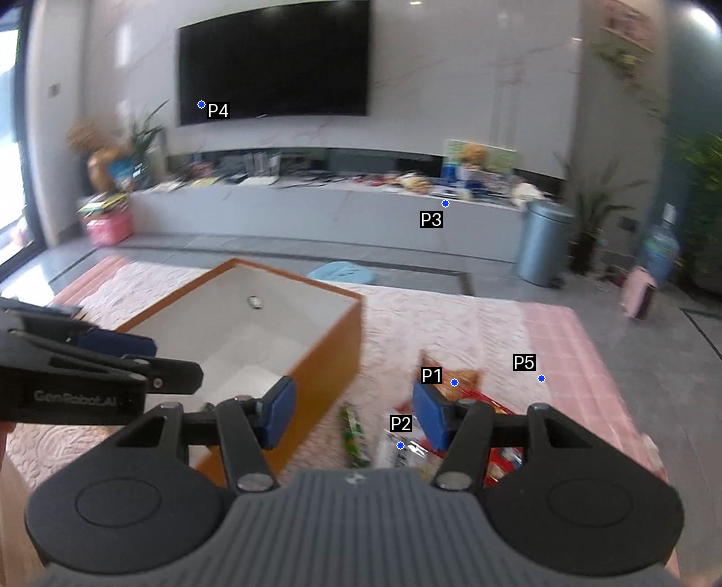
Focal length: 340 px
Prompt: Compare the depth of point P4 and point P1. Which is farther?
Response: Point P4, by depth.

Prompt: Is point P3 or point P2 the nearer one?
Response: Point P2 is nearer.

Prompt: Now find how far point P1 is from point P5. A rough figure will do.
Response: 18cm

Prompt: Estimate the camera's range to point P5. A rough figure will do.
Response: 45cm from the camera.

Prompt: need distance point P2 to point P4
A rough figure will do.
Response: Around 213cm.

